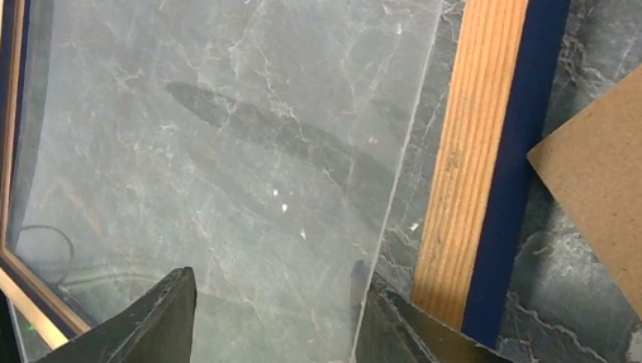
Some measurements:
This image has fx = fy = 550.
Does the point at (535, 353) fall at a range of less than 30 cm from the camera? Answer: yes
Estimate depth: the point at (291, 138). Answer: 19.8 cm
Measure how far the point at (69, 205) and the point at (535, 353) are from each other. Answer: 30.5 cm
